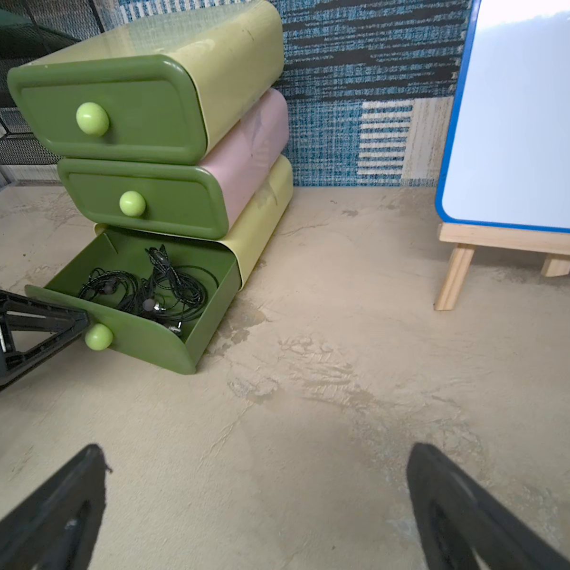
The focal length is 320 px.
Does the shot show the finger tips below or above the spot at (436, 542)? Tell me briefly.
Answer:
The finger tips appear above the spot at (436, 542) in the shot.
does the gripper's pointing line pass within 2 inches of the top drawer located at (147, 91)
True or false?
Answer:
false
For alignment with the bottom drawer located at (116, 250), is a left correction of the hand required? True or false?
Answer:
true
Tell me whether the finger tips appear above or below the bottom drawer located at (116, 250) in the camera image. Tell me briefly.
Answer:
In the camera image, the finger tips are below the bottom drawer located at (116, 250).
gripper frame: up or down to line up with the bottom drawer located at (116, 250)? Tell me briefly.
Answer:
Move down.
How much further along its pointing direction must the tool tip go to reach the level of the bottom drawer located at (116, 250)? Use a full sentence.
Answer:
In the gripper's forward direction, the gap from the tips to the bottom drawer located at (116, 250) measures 33.8 centimetres.
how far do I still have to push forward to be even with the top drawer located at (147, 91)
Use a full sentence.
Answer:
Depth-wise, along the approach, the top drawer located at (147, 91) lies in front of the fingers by 21.5 centimetres.
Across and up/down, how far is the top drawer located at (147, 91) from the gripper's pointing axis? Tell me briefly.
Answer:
It's 8.6 centimetres to the left and 10.0 centimetres up.
